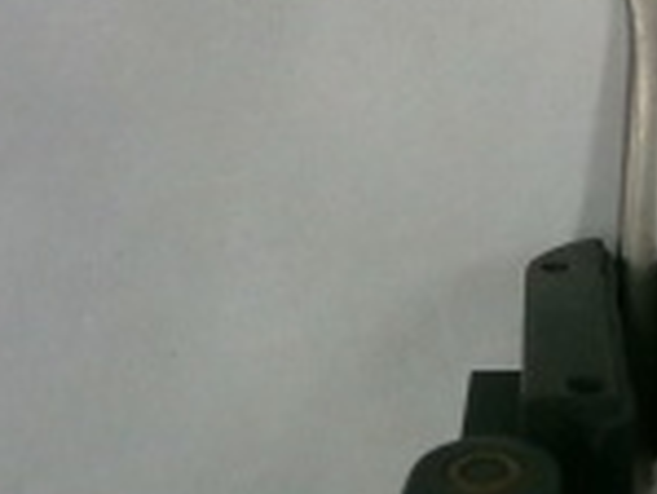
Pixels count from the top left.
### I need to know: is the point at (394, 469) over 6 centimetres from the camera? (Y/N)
Y

